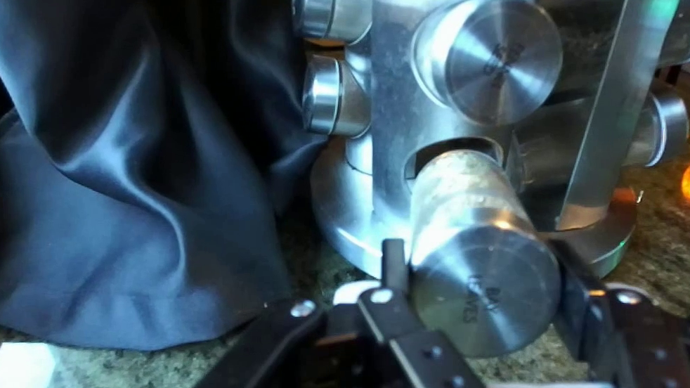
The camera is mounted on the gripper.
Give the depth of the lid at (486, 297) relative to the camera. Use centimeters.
14.2 cm from the camera.

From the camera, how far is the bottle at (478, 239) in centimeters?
Somewhere near 14.2 cm.

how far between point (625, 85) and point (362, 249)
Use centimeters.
Roughly 14.7 cm.

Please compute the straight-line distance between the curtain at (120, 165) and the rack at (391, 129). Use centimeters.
Close to 12.9 cm.

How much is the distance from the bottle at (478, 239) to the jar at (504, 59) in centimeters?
Close to 7.5 cm.

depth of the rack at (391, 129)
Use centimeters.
Roughly 23.7 cm.

